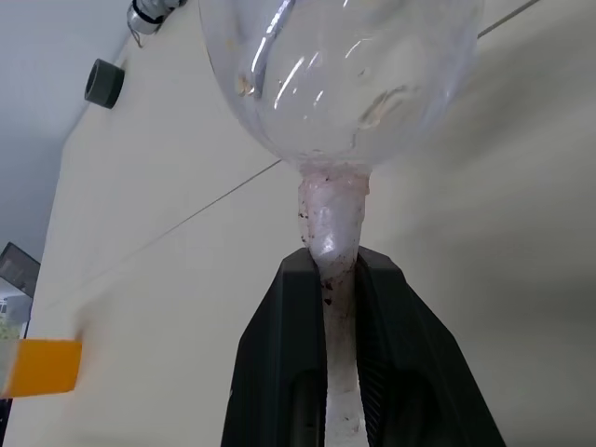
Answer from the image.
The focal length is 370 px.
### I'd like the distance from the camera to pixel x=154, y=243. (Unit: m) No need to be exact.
0.32 metres, roughly.

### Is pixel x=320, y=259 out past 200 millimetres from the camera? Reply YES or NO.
NO.

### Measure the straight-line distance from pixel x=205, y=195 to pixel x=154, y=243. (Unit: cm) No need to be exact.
About 8 centimetres apart.

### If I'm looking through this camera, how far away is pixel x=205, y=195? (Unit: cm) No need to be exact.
28 centimetres from the camera.

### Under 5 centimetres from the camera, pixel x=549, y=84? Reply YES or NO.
NO.

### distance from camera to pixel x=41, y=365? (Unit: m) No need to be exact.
Around 0.36 metres.

